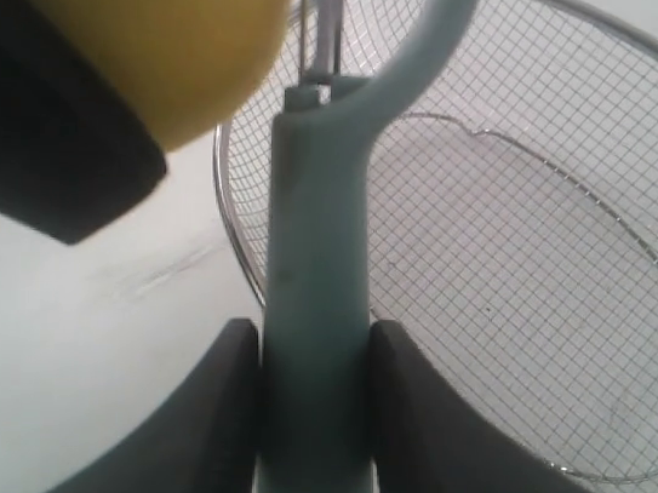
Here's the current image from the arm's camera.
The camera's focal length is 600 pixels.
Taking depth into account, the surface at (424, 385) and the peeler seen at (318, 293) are 2.4 centimetres apart.
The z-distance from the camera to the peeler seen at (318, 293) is 10.4 centimetres.
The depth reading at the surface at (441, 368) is 29.7 centimetres.
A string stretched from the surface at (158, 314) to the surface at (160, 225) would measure 4.8 centimetres.
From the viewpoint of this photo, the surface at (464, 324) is 30.3 centimetres away.
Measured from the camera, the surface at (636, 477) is 28.0 centimetres away.
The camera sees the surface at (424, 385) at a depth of 9.2 centimetres.
